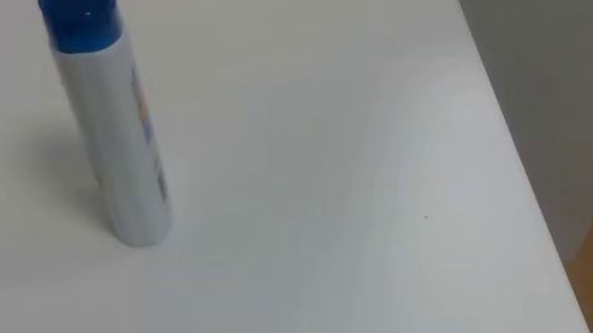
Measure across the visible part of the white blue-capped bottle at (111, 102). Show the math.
Physical span ≈ 3.5 cm
Endpoints: (75, 113), (142, 94)
Span in pixels = √((142 − 75)² + (113 − 94)²) = 70 px
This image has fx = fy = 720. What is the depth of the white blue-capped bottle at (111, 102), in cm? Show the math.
Depth = focal length × physical span / span in pixels = 720 × 3.5 / 70 = 36.0 cm
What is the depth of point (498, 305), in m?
0.437
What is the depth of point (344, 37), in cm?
59.3
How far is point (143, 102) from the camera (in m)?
0.390
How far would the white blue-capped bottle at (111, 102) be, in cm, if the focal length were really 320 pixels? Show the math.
Depth = focal length × physical span / span in pixels = 320 × 3.5 / 70 = 16.0 cm
